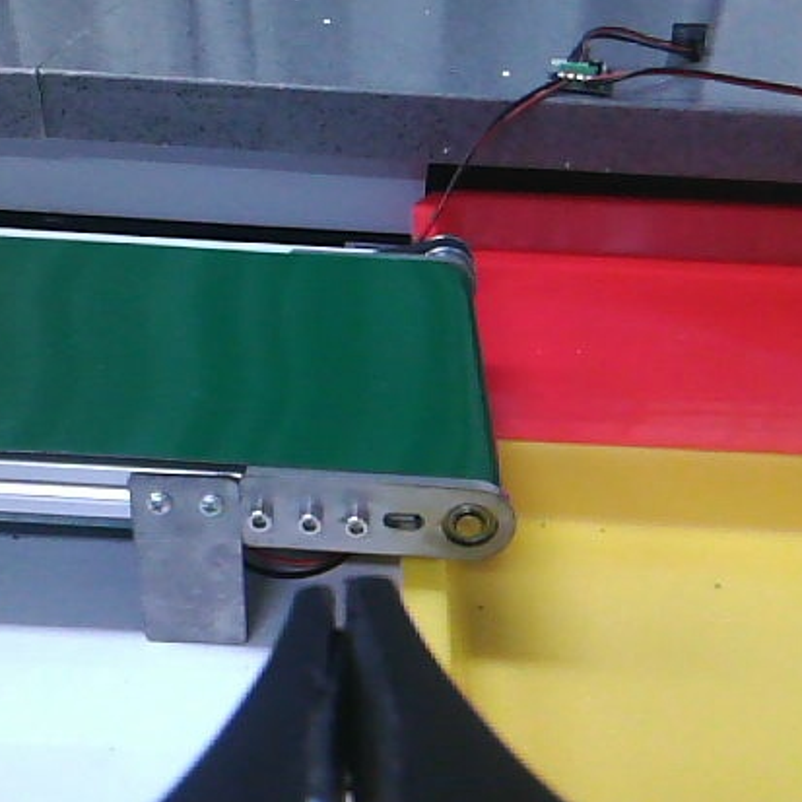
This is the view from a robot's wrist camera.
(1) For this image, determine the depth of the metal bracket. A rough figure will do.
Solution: Approximately 30cm.
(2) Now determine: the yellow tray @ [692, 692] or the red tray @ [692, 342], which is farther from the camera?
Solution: The red tray is more distant.
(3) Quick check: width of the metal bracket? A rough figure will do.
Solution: Close to 3cm.
